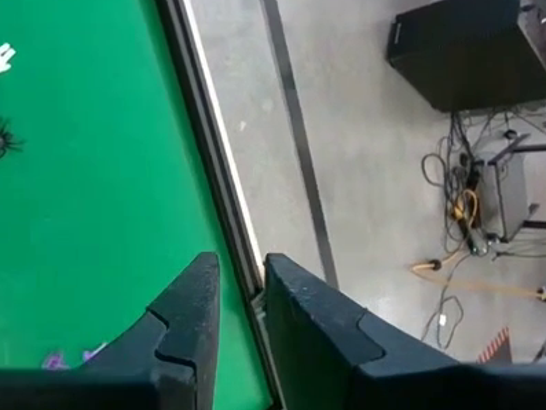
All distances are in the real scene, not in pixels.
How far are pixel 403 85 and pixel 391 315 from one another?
3.734 ft

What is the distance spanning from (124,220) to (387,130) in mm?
2007

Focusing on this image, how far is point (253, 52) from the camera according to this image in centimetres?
161.2

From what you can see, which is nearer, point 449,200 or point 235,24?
point 235,24

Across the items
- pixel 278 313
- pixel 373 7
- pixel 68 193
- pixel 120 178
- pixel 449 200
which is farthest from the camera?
pixel 449 200

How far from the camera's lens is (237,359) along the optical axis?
48.4 centimetres

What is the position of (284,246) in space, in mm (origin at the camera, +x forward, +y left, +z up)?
(1733, -36, -159)

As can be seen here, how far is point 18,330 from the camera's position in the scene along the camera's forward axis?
1.058 ft

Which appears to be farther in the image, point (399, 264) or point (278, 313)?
point (399, 264)

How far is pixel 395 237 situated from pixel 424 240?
0.283 m

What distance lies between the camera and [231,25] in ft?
5.036

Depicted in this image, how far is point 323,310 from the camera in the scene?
0.077 metres

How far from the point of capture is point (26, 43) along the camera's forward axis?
0.324 m

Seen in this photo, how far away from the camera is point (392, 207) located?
2282 millimetres

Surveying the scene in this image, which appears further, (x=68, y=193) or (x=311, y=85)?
(x=311, y=85)

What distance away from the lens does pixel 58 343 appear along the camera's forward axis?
0.345 m

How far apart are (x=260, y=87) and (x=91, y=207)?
1.345 m

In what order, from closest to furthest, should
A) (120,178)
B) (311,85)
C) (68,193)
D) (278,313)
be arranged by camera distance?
(278,313) < (68,193) < (120,178) < (311,85)

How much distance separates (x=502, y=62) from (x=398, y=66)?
0.429 m

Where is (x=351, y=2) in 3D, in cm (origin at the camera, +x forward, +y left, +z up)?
(204.3, -34.2, 90.2)

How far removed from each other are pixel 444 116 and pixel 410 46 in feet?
2.099

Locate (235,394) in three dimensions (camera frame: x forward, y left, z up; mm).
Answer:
(483, 41, -204)

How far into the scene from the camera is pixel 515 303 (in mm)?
3306
